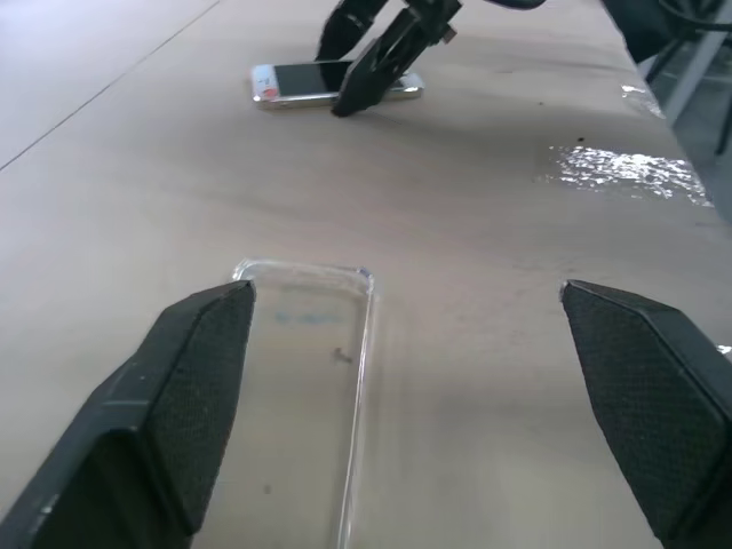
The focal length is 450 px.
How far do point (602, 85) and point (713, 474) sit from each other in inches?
13.85

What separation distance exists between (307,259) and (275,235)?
22mm

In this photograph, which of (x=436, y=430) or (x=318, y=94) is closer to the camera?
(x=436, y=430)

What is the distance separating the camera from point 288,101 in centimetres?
28.8

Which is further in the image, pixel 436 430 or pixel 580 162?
pixel 580 162

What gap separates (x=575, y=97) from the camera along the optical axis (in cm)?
32.0

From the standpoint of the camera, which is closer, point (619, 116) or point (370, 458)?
point (370, 458)

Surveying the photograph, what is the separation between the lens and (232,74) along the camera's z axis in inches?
12.63

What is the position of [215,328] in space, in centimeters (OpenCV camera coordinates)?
(-2.6, 0.9, 7.8)

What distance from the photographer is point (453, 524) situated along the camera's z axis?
0.426ft

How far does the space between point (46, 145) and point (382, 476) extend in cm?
26.6

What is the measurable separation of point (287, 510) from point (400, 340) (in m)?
0.07

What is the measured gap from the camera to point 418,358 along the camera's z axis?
169 mm

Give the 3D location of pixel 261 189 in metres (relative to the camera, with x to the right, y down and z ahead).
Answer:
(-0.055, -0.046, 0.236)

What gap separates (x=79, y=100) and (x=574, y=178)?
31.0 centimetres

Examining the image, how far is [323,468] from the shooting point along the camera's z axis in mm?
141

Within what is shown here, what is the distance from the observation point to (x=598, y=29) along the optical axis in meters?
0.42

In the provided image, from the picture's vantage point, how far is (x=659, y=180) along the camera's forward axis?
0.26m

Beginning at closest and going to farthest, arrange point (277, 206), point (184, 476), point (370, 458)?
point (184, 476), point (370, 458), point (277, 206)

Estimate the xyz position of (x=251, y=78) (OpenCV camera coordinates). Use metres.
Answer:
(-0.081, -0.140, 0.316)

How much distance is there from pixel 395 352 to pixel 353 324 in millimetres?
20

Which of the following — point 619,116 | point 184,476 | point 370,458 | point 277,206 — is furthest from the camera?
point 619,116

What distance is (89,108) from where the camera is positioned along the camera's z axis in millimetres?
290
